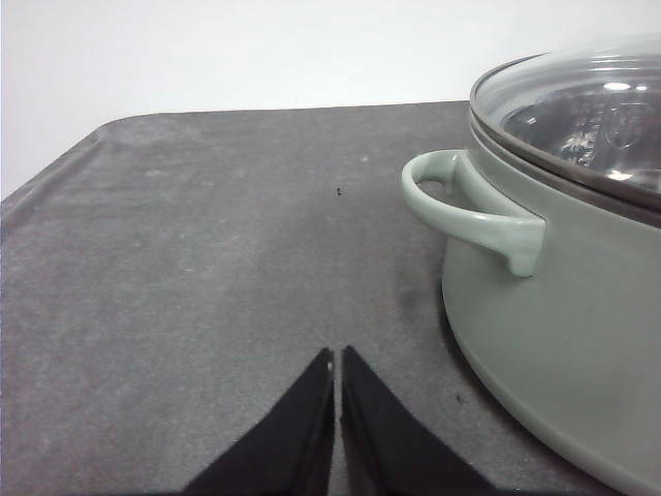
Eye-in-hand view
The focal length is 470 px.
how far away is the point at (640, 406) from the camera in this shot
A: 32.1 cm
B: 4.1 cm
C: 8.1 cm
D: 16.2 cm
Answer: D
Is the point at (231, 75) less than 200 cm from the camera?
A: No
B: Yes
Answer: B
Estimate how far from the lens the point at (186, 399) is.
A: 16.5 cm
B: 26.8 cm
C: 43.5 cm
D: 10.2 cm
Answer: B
Depth of the point at (548, 246) from the viewer?
A: 16.9 cm
B: 27.5 cm
Answer: A
Please identify which of the point at (246, 21) and the point at (599, 428) is nearest the camera.
A: the point at (599, 428)
B: the point at (246, 21)
Answer: A
What's the distance from my viewpoint to the point at (136, 70)?
A: 69.2 cm
B: 39.7 cm
C: 22.8 cm
Answer: A
Report the point-to-point distance between the point at (599, 428) and the point at (548, 246).
A: 3.7 cm
B: 0.9 cm
C: 1.9 cm
D: 7.4 cm
Answer: D
how far is it the point at (246, 21) to the point at (231, 75)
A: 17.5 cm
B: 7.9 cm
C: 5.3 cm
D: 11.8 cm
Answer: B
